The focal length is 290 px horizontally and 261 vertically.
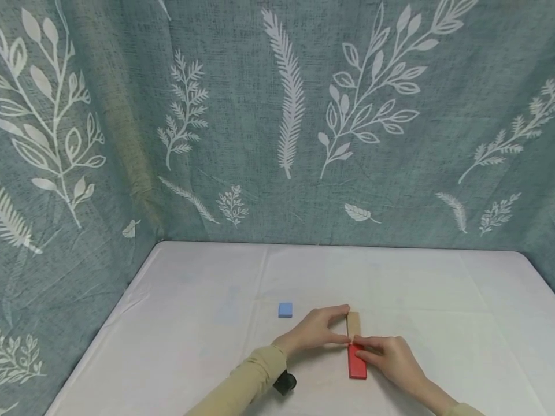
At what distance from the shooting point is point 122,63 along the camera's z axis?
1.693ft

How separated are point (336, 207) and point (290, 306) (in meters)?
0.266

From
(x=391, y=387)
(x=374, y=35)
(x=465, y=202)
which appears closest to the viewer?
(x=374, y=35)

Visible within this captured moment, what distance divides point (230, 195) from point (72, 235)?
29.2 cm

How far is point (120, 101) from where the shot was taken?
0.558 metres

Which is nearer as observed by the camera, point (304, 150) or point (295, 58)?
point (295, 58)

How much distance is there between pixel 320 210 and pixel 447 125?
1.058 ft

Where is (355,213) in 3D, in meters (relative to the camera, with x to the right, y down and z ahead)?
(0.186, 0.013, 0.664)

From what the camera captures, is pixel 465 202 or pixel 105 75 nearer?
pixel 105 75

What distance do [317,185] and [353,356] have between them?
0.380 meters

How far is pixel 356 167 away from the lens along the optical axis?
0.577 metres

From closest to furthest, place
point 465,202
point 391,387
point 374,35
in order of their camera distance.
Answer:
point 374,35 → point 391,387 → point 465,202

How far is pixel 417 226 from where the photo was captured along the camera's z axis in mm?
676

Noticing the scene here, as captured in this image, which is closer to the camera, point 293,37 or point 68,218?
point 293,37

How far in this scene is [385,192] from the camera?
0.617 m

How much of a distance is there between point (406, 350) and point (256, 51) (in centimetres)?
60.0

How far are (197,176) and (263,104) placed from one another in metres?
0.233

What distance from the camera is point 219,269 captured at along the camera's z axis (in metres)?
0.723

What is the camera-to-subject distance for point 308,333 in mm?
491

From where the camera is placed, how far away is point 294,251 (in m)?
0.770

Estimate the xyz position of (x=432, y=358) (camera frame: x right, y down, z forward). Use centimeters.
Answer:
(29.7, 32.0, 52.6)

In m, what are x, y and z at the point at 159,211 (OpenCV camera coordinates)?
(-0.296, 0.009, 0.753)

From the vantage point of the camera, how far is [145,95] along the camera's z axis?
54.8cm
